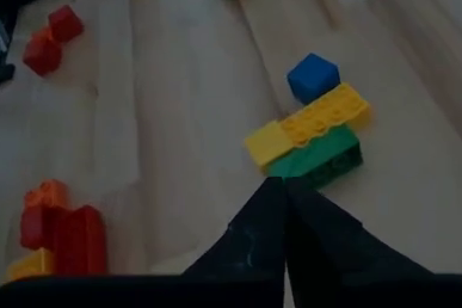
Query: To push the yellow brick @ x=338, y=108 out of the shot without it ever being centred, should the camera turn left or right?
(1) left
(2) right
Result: (1) left
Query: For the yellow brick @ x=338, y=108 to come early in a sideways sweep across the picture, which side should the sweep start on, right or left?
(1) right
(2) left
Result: (1) right
